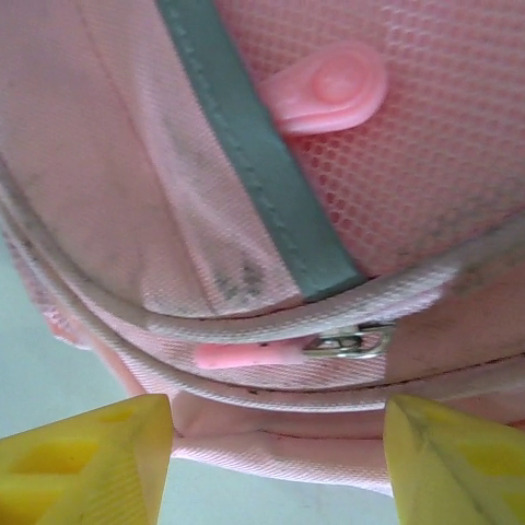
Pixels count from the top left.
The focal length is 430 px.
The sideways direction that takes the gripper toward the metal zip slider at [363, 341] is right.
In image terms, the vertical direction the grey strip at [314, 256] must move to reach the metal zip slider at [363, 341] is down.
